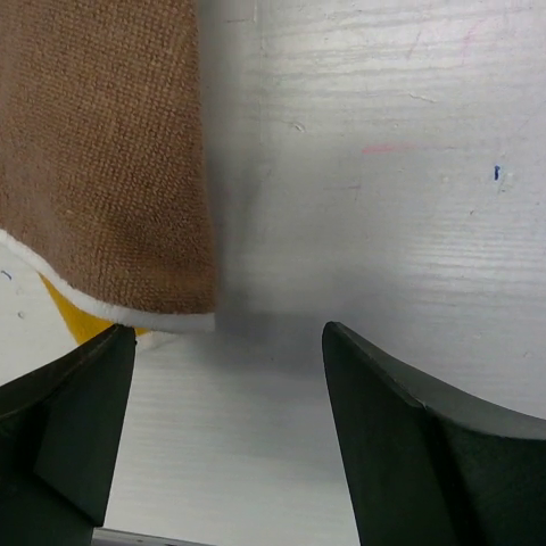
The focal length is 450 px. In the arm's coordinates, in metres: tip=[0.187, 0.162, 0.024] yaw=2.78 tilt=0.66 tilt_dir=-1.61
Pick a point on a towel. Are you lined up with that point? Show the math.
Towel: pixel (39, 116)
Going straight down, the gripper lands at: (238, 318)
Error right in the picture ~ -0.056 m
Error up in the picture ~ 0.069 m
Picture right, in the arm's axes = (cos(yaw), sin(yaw)) = (cos(2.78), sin(2.78)) = (-0.935, 0.354)
Picture up, in the arm's axes = (-sin(yaw), cos(yaw)) = (-0.354, -0.935)
Move = error right * picture right + error up * picture up = -0.056 * (-0.935, 0.354) + 0.069 * (-0.354, -0.935) = (0.028, -0.084) m
Goal = tip + move = (0.187, 0.162) + (0.028, -0.084) = (0.215, 0.078) m
Length of the move = sqrt(0.028**2 + (-0.084)**2) = 0.089 m
Lined up (within 0.02 m)? 0.089 >= 0.02, so no
